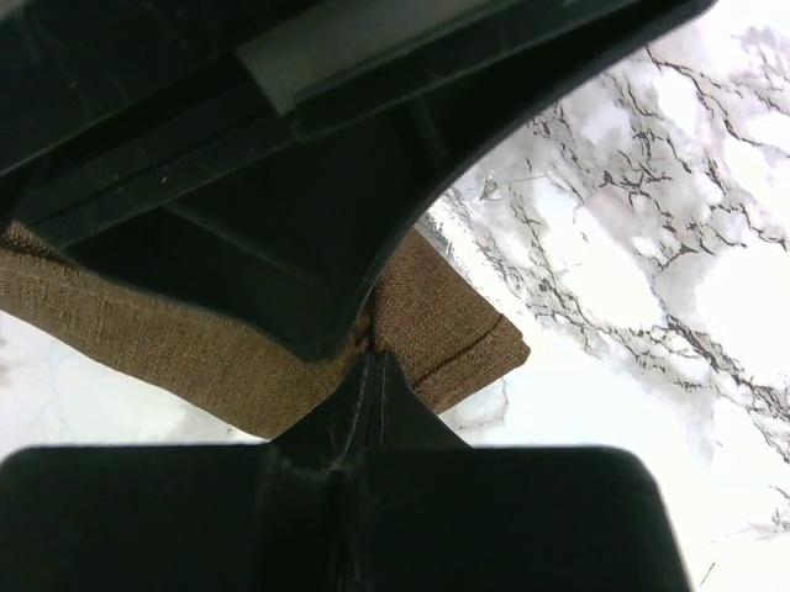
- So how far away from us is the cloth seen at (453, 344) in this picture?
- 15.0 centimetres.
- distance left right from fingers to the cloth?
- Right: 2.3 centimetres.
